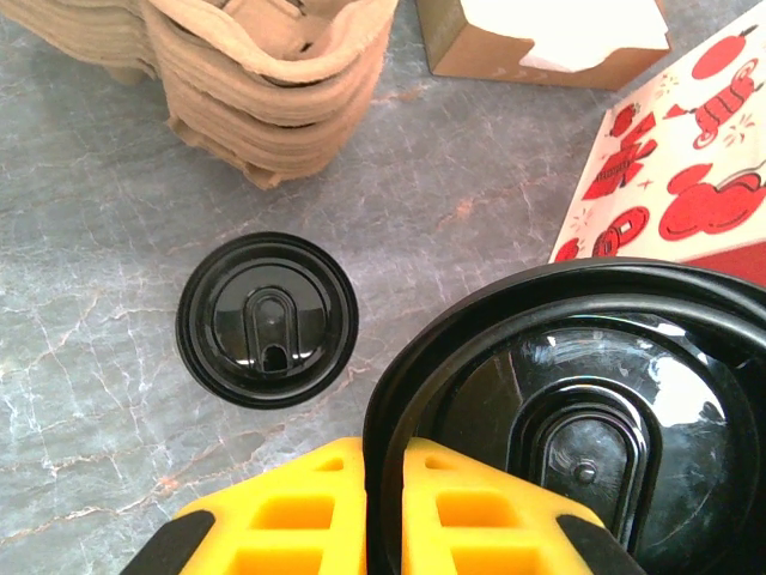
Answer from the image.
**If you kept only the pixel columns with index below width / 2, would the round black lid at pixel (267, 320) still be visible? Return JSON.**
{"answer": "yes"}

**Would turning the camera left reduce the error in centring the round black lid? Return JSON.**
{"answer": "yes"}

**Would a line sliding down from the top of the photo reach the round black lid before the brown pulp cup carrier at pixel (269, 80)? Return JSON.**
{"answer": "no"}

